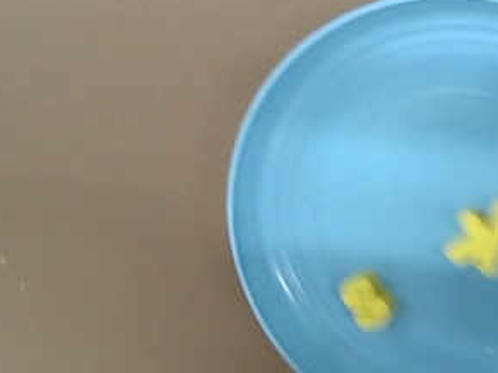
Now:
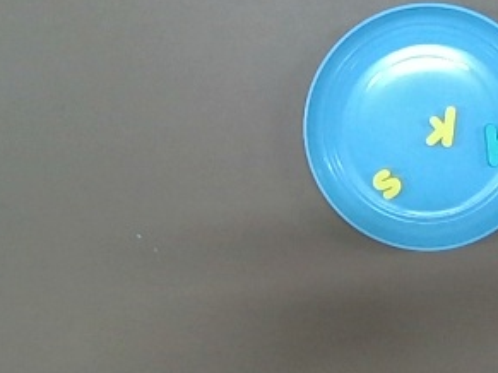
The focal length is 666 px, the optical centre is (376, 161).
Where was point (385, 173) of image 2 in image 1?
[364, 283]
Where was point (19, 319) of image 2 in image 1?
out of view
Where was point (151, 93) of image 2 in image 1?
[27, 50]
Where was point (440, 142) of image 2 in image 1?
[475, 256]
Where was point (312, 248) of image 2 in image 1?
[236, 353]
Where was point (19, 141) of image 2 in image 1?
out of view
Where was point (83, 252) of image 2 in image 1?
out of view
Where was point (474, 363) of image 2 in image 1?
out of view
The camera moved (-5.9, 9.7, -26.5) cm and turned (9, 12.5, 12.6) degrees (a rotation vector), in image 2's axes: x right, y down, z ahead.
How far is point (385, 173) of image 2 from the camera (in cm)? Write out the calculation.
Match in image 1: (364, 283)
Lens distortion: small
Without the rotation = (364, 283) rotated by (-9, -12.5, -12.6) degrees = (254, 416)
Shift in y = 416 - 173 = 243 px
Pixels from centre = 416 - 161 = 255 px
Depth = (focal length * move down - pixels from centre * move ahead) / shift = (666 * 9.7 - 255 * (-26.5)) / 243 = (6460.2 - (-6757.5)) / 243 = 13217.7 / 243 = 54.4 cm
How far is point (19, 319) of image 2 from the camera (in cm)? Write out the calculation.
Match in image 1: out of view, so can't triangulate
Depth ≈ 57.8 cm
